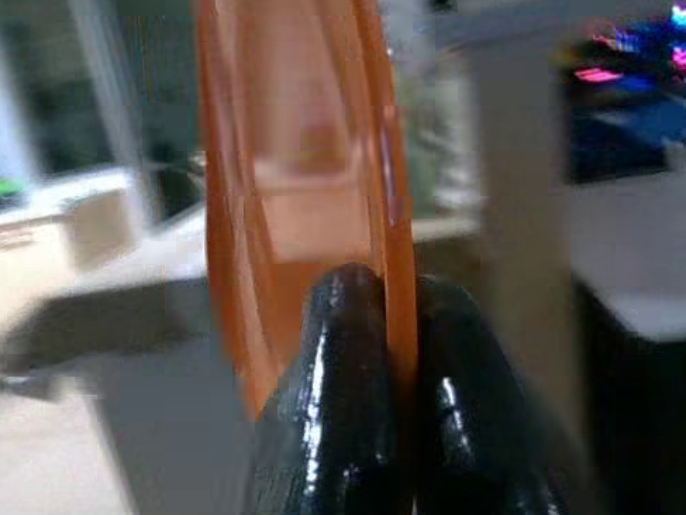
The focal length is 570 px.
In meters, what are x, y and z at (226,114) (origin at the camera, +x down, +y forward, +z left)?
(-0.050, 0.201, 0.041)

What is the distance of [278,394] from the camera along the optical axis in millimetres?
65

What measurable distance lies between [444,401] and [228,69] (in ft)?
0.52

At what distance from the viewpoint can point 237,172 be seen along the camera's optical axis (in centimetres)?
20.3

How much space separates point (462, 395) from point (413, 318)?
0.50 inches

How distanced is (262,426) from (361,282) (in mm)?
24

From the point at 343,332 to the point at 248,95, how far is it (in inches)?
5.17

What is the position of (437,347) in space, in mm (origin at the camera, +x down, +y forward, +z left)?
(11, 69, -11)

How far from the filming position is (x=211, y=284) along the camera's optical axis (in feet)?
0.82

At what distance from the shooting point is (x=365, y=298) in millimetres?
74

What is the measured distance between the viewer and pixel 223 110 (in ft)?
0.66

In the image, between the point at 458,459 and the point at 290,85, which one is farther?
the point at 290,85

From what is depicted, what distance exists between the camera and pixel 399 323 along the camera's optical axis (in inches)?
2.81

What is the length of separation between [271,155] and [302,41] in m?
0.04

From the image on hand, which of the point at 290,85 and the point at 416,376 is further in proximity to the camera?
the point at 290,85

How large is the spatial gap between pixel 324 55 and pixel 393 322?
85 millimetres

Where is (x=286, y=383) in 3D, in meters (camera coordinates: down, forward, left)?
(0.014, 0.066, 0.006)

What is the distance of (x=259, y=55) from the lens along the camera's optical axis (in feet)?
0.55

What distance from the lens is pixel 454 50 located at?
0.59 metres

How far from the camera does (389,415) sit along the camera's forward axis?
0.06 m
